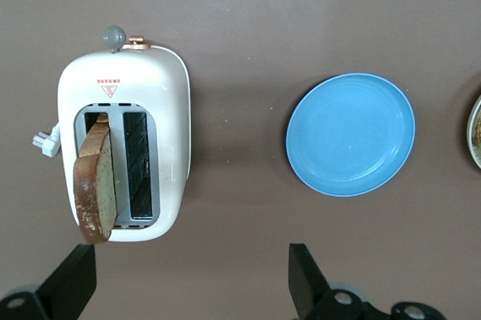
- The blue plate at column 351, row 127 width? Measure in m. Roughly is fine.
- Somewhere near 0.20 m.
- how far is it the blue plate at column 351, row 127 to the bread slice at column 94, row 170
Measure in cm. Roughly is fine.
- Around 39 cm.
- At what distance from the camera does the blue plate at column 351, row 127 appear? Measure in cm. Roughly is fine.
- Depth: 52 cm.
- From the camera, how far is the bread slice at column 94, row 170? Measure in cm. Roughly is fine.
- About 30 cm from the camera.
